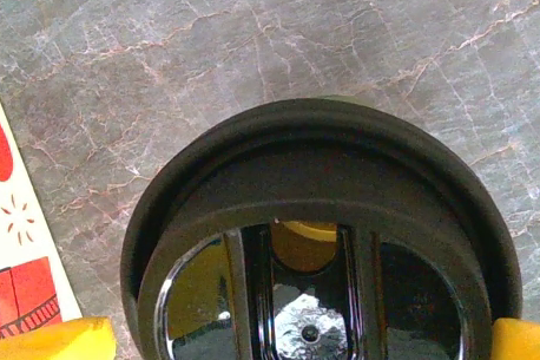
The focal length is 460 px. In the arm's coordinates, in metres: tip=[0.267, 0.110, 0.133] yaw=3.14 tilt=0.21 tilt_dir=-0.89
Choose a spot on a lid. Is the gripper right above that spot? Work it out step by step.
Lid: pixel (308, 336)
Going straight down, the gripper lands at: (305, 325)
Offset right in the picture: about 0.000 m
Offset up in the picture: about -0.003 m
Picture right, in the arm's axes = (cos(yaw), sin(yaw)) = (cos(3.14), sin(3.14)) = (-1.000, 0.002)
Picture up, in the arm's axes = (-sin(yaw), cos(yaw)) = (-0.002, -1.000)
Move = offset right * picture right + offset up * picture up = 0.000 * (-1.000, 0.002) + (-0.003) * (-0.002, -1.000) = (0.000, 0.003) m
Goal = tip + move = (0.267, 0.110) + (0.000, 0.003) = (0.267, 0.113) m
Length of the move = sqrt(0.000^2 + 0.003^2) = 0.003 m
Lined up (within 0.02 m)? 0.003 < 0.02, so yes
